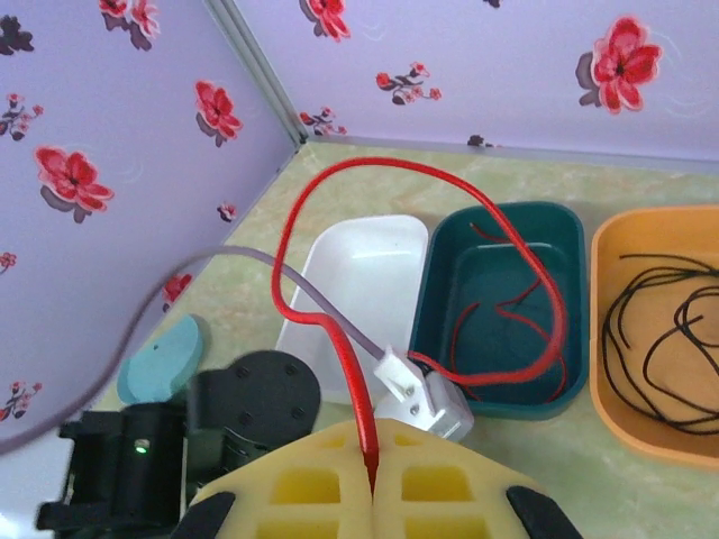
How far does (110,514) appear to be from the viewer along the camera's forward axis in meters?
0.22

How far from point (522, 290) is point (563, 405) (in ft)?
0.55

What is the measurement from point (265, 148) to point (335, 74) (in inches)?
8.96

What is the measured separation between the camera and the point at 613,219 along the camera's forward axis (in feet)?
1.46

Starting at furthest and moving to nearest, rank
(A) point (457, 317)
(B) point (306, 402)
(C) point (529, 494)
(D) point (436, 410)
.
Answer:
1. (A) point (457, 317)
2. (D) point (436, 410)
3. (B) point (306, 402)
4. (C) point (529, 494)

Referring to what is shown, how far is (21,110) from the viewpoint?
1.902 feet

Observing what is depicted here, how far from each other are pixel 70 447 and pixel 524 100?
63.1 centimetres

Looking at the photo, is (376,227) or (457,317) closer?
(457,317)

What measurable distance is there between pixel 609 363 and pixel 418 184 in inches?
14.94

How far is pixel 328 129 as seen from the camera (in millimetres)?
893

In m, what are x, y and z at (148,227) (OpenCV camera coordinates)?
(-0.369, -0.074, 0.751)

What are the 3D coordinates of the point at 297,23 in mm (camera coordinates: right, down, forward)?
(-107, -406, 711)

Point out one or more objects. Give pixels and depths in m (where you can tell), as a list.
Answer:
- white bin [360, 270]: 0.619 m
- orange bin [603, 371]
- black cable [648, 357]
- teal bin [508, 210]

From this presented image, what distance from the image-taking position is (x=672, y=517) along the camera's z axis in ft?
1.13

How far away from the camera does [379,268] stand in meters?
0.61

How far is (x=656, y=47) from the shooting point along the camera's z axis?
471 millimetres

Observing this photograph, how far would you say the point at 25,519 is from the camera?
213 mm

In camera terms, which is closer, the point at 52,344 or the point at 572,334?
the point at 572,334
